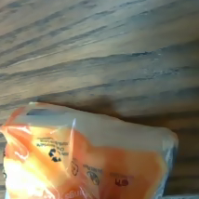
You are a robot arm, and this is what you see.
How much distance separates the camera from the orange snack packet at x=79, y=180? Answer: 94 mm
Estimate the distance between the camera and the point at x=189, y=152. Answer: 96 mm
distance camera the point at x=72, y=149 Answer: 94 mm
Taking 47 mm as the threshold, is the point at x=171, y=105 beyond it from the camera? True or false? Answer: true
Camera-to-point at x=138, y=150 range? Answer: 87 mm
